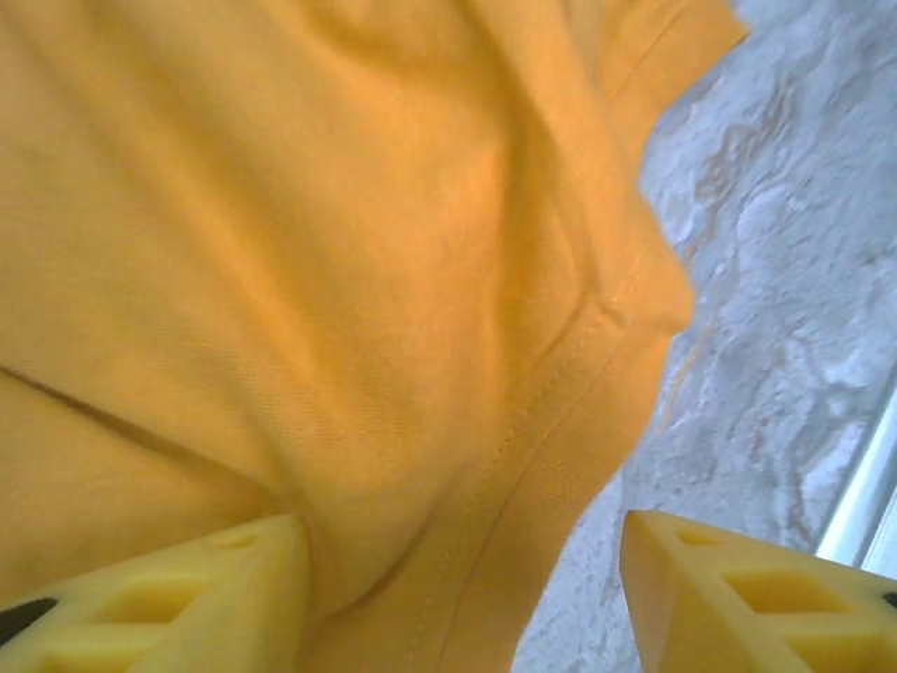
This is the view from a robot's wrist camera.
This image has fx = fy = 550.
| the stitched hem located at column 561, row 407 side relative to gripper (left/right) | right |
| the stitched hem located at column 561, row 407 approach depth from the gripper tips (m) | 0.035 |
